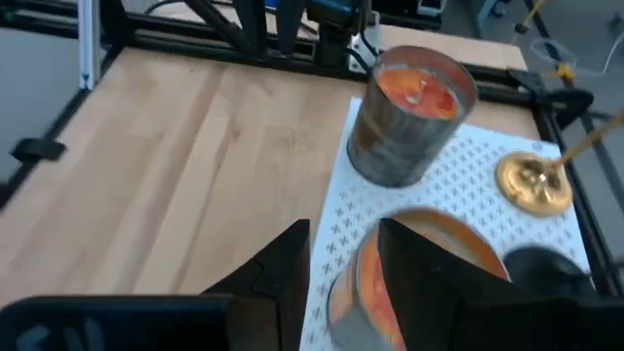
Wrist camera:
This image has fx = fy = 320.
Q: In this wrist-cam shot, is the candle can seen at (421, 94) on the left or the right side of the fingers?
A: right
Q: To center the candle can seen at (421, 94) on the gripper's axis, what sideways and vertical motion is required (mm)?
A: right 71 / up 32
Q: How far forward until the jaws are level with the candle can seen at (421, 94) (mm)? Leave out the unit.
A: 146
